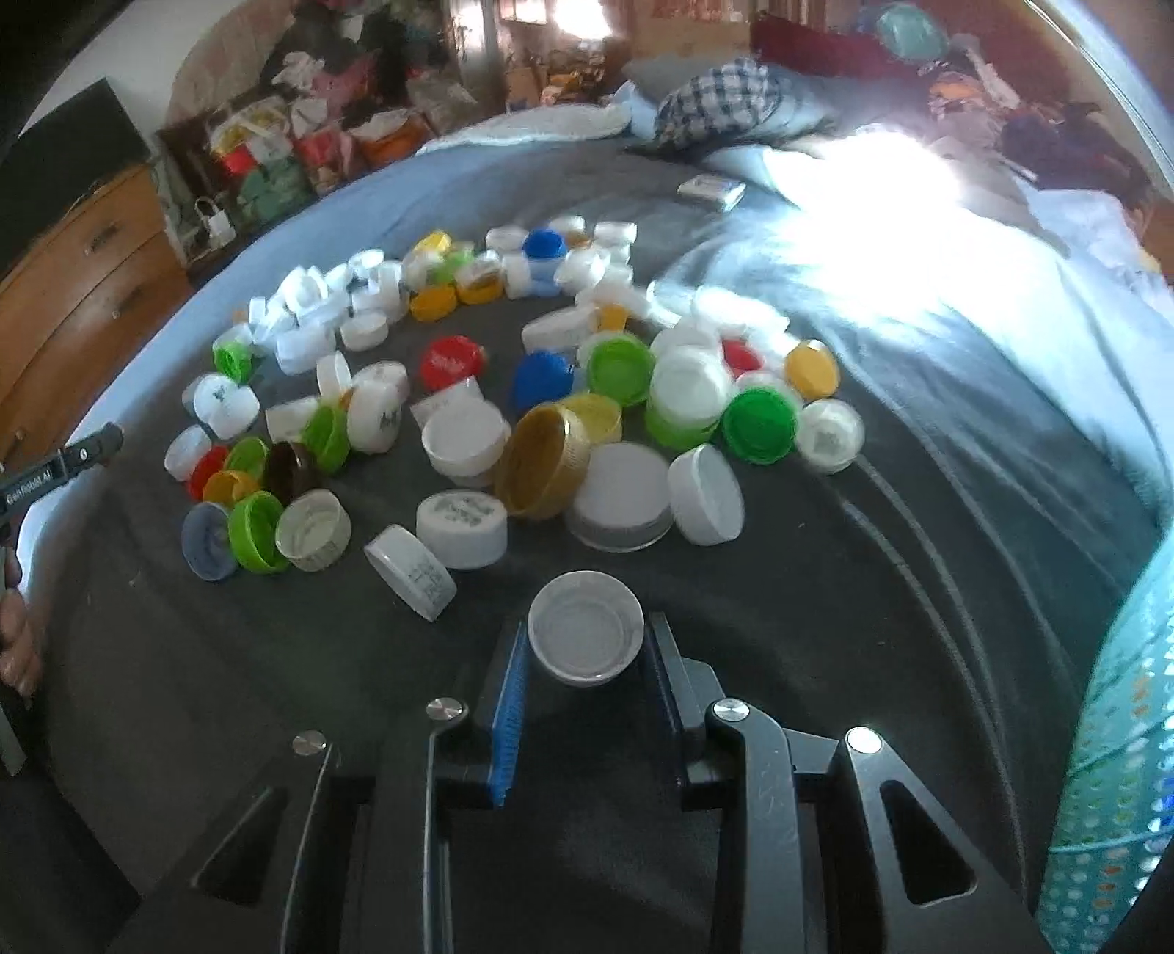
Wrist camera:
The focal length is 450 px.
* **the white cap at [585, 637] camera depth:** 110 mm
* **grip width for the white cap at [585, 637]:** 30 mm
